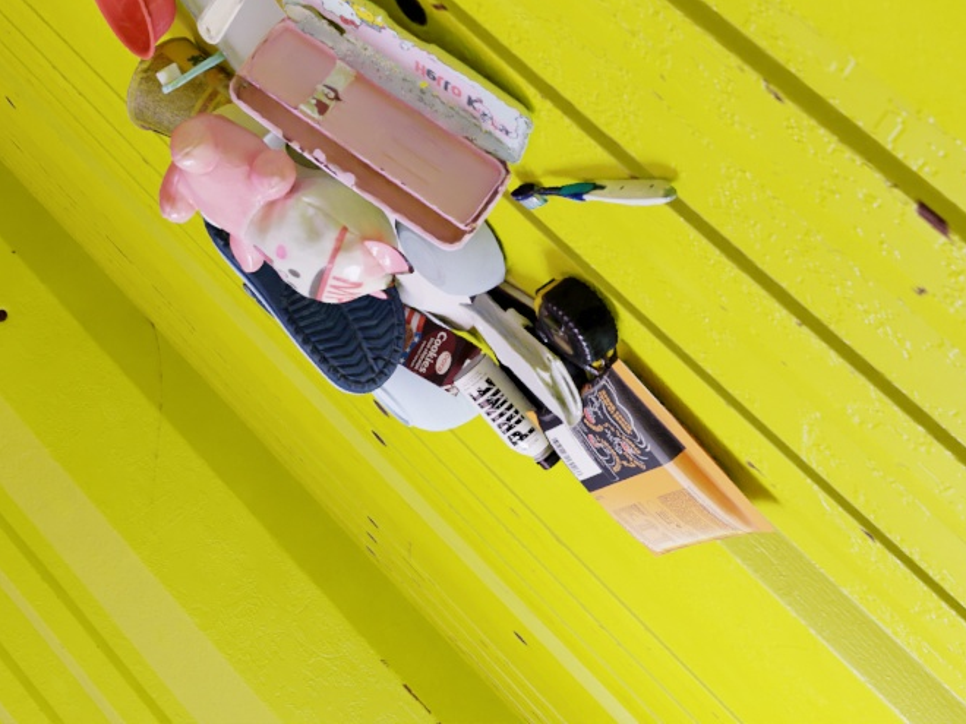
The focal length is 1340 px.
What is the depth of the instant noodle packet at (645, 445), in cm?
105.4
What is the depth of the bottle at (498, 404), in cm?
120.4
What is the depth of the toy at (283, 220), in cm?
106.1
